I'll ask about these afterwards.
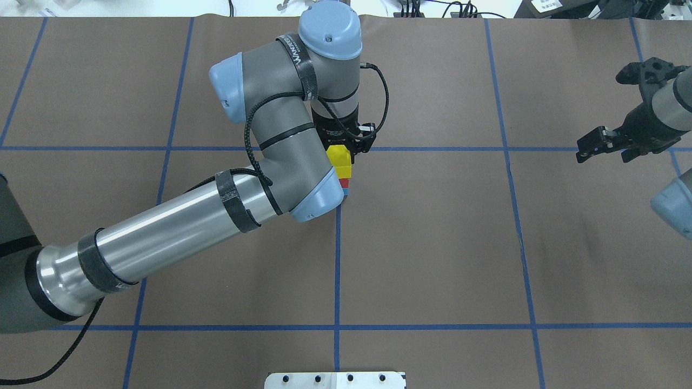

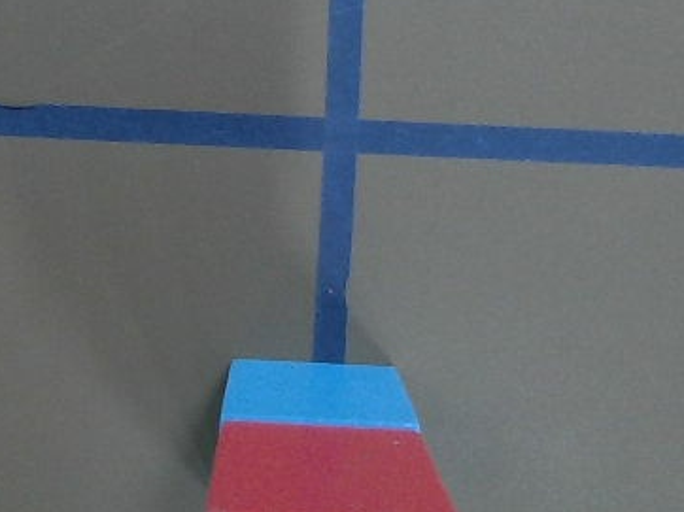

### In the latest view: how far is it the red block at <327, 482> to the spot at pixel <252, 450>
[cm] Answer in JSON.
{"estimate_cm": 2.1}

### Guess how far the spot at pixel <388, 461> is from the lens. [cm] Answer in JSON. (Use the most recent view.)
{"estimate_cm": 20.2}

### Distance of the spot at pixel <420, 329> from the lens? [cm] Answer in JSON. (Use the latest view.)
{"estimate_cm": 26.9}

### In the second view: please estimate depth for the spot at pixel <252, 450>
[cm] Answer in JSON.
{"estimate_cm": 20.2}

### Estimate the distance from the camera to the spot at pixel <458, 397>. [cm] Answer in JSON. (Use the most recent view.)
{"estimate_cm": 27.4}

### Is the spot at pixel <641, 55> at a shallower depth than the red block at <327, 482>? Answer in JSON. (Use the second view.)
{"estimate": false}

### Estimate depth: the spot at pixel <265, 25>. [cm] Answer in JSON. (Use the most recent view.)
{"estimate_cm": 25.0}

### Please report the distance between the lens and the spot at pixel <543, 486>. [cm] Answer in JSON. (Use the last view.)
{"estimate_cm": 28.1}

